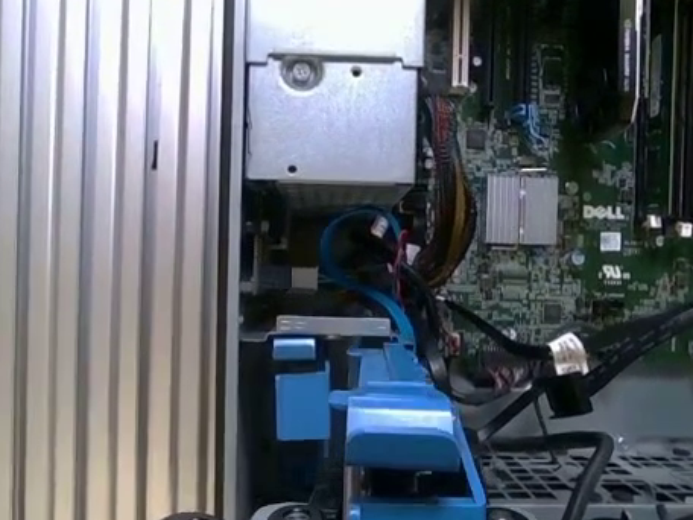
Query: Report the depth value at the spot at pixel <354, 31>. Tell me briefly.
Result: I'd say 22.4 cm.
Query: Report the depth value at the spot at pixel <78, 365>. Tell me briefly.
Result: I'd say 37.8 cm.
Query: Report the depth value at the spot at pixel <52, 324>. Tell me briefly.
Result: I'd say 37.8 cm.
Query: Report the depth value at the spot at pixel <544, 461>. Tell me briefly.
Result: I'd say 36.1 cm.
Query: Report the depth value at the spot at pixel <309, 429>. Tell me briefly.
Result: I'd say 22.8 cm.
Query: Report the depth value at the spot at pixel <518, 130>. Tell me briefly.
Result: I'd say 37.3 cm.
